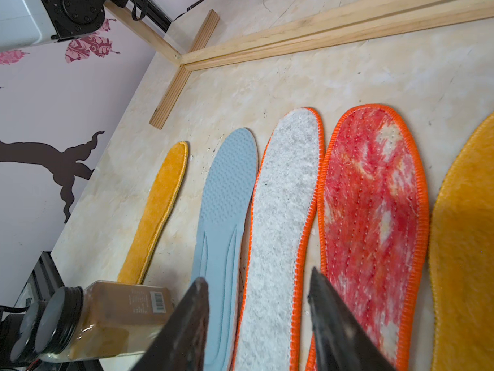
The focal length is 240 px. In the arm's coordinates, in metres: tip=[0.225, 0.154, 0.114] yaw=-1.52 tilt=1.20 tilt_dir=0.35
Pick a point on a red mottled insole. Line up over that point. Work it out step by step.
Red mottled insole: at (373, 196)
Where the gripper would land: (350, 311)
Error right in the picture ≈ 0.032 m
Error up in the picture ≈ 0.064 m
Picture right, in the arm's axes = (cos(yaw), sin(yaw)) = (cos(-1.52), sin(-1.52)) = (0.051, -0.999)
Picture up, in the arm's axes = (-sin(yaw), cos(yaw)) = (0.999, 0.051)
Move = error right · picture right + error up · picture up = 0.032 · (0.051, -0.999) + 0.064 · (0.999, 0.051) = (0.066, -0.029) m
Target = tip + move = (0.225, 0.154) + (0.066, -0.029) = (0.291, 0.125) m
Length of the move = √(0.066² + (-0.029)²) = 0.072 m
Lined up to begin with (within 0.02 m)? 0.072 ≥ 0.02, so no
